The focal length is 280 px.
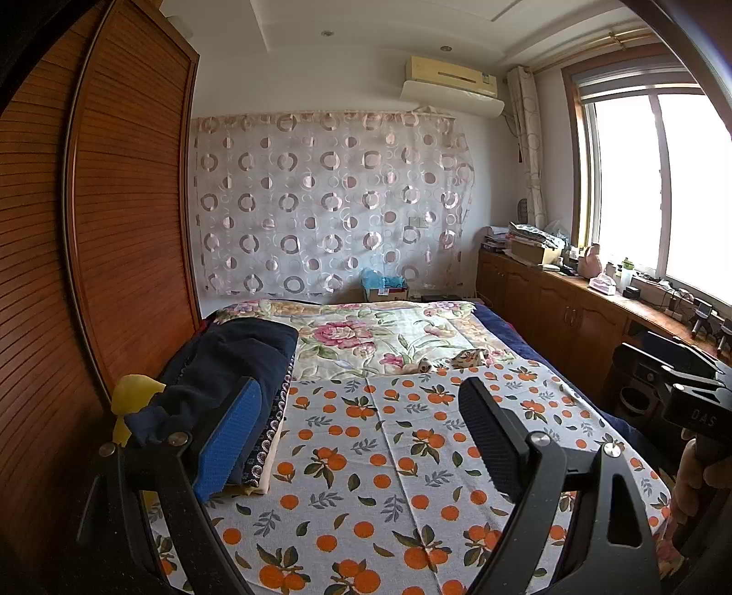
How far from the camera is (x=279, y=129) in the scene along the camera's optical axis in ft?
5.697

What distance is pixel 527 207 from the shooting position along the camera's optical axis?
6.261 feet

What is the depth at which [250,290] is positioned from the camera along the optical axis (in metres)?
2.110

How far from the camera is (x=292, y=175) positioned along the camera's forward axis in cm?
187.6

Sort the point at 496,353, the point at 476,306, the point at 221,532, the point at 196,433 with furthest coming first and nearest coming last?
the point at 476,306 > the point at 496,353 > the point at 221,532 > the point at 196,433

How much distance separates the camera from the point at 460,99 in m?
1.640

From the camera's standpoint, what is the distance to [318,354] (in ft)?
3.441

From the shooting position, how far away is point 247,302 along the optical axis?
58.51 inches

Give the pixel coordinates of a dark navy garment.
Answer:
[228, 362]

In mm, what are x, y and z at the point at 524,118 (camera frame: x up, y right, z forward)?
(1526, 1325, 1588)

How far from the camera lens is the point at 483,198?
2.086m

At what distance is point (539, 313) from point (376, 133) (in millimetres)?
1723

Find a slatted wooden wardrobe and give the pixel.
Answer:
[114,229]

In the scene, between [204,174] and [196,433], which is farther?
[204,174]

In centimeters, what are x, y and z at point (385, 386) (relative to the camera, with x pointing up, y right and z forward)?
(-13.0, 4.4, 45.8)

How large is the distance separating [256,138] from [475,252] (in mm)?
1987

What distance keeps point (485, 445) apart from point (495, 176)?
99.76 inches

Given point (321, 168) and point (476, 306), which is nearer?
point (476, 306)

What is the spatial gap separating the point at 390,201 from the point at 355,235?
37.7cm
